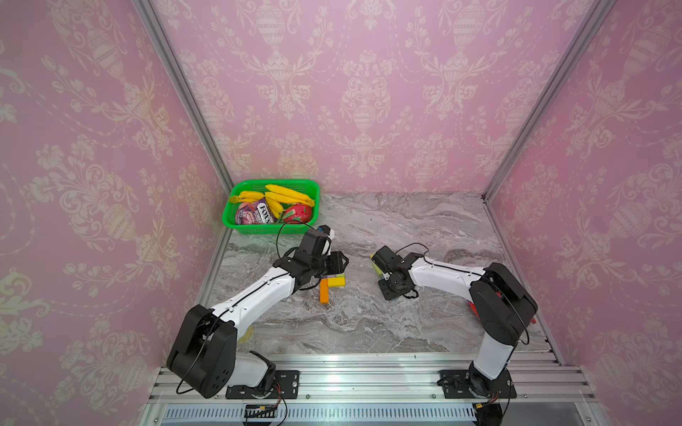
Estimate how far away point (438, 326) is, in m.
0.864
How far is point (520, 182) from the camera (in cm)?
104.5
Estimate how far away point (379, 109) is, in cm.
93.5
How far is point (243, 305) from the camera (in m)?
0.484
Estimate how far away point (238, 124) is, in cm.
98.5
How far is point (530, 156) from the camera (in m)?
0.992
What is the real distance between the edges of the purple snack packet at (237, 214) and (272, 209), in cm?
13.9
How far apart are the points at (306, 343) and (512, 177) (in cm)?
103.6
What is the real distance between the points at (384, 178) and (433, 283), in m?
0.664
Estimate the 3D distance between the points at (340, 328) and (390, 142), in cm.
70.8
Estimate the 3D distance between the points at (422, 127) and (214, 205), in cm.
87.9
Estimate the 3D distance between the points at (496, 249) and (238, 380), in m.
0.986
